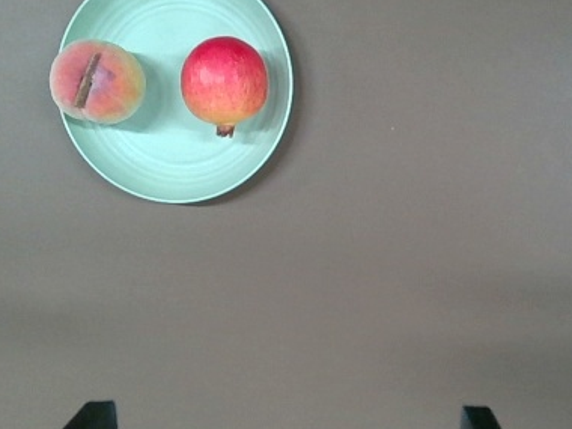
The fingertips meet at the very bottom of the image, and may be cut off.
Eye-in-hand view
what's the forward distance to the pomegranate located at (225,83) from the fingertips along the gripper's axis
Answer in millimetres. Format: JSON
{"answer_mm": 356}
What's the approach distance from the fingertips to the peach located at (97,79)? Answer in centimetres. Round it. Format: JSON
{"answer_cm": 37}
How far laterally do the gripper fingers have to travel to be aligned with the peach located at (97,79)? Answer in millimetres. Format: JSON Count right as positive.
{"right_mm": -195}
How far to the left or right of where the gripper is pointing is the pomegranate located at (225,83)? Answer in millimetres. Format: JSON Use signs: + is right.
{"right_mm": -79}
